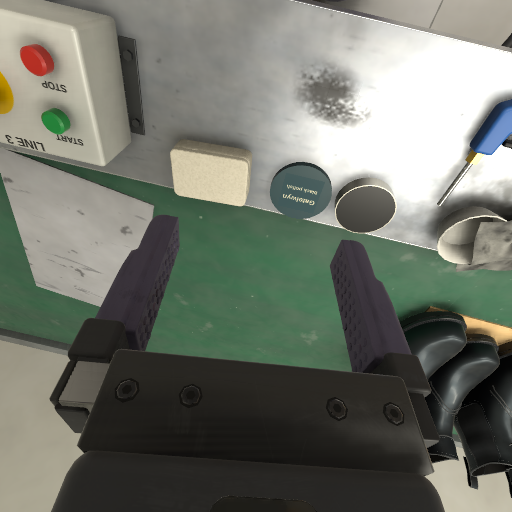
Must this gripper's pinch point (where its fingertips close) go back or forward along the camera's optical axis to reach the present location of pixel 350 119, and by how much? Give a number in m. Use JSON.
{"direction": "forward", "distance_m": 0.192}

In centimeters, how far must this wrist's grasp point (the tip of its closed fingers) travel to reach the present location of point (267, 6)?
25.9

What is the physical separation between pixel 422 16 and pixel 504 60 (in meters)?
0.862

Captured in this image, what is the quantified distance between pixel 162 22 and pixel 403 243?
15.71 inches

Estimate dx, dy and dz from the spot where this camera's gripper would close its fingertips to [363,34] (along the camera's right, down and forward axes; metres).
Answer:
(0.097, -0.197, 0.140)

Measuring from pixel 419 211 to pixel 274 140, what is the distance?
0.210 meters

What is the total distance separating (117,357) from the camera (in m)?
0.065

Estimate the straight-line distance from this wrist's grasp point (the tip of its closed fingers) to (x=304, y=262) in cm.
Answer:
37.0

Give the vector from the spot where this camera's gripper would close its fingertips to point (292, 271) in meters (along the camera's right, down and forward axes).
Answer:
(0.062, 0.033, 0.381)

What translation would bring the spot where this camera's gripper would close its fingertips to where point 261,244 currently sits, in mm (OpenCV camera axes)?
(8, -13, 349)

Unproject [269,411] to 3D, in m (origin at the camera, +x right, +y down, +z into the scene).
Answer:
(0.003, 0.032, 0.062)

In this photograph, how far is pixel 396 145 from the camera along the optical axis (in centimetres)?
33.3

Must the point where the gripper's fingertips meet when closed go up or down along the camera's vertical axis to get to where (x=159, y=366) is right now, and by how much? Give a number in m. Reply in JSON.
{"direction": "down", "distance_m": 0.030}

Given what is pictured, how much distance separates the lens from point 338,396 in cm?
6.6

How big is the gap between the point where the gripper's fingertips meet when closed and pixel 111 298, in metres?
0.064

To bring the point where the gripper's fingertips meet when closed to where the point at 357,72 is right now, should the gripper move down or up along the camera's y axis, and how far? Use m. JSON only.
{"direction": "up", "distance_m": 0.175}

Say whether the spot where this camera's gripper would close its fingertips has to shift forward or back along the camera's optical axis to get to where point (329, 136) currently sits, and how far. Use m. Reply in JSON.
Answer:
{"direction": "forward", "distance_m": 0.208}

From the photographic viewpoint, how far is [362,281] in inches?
4.31

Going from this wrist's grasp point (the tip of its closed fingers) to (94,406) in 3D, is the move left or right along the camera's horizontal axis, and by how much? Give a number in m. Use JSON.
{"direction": "left", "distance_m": 0.033}

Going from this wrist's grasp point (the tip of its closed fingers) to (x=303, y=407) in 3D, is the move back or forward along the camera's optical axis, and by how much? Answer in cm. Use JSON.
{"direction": "back", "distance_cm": 6.7}
